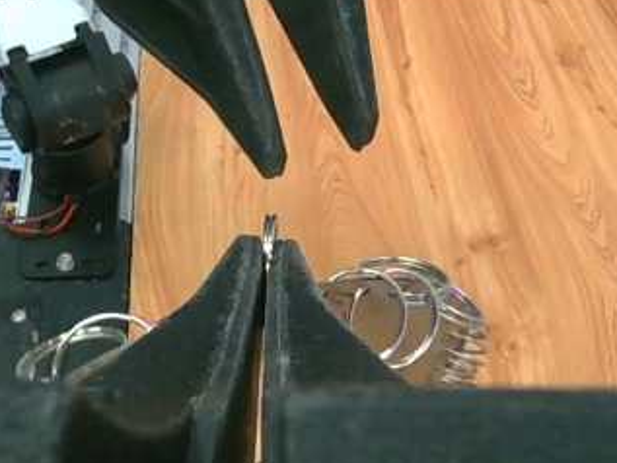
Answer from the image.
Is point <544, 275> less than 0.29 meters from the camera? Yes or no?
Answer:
No
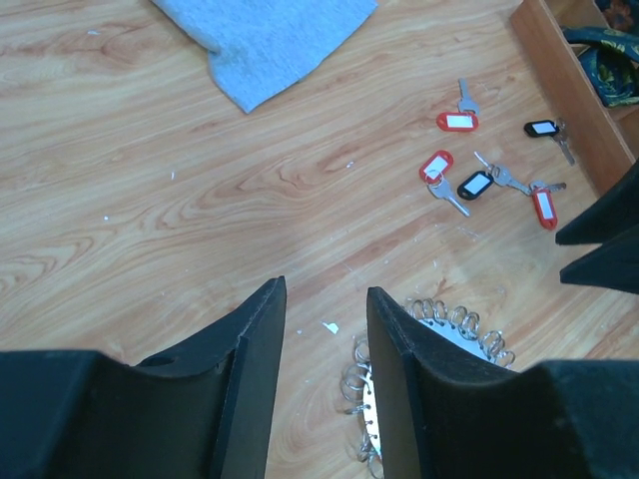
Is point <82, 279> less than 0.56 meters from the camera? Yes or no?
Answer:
Yes
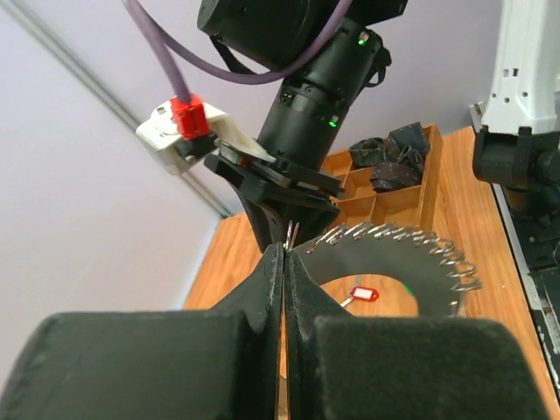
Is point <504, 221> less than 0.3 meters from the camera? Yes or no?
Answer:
No
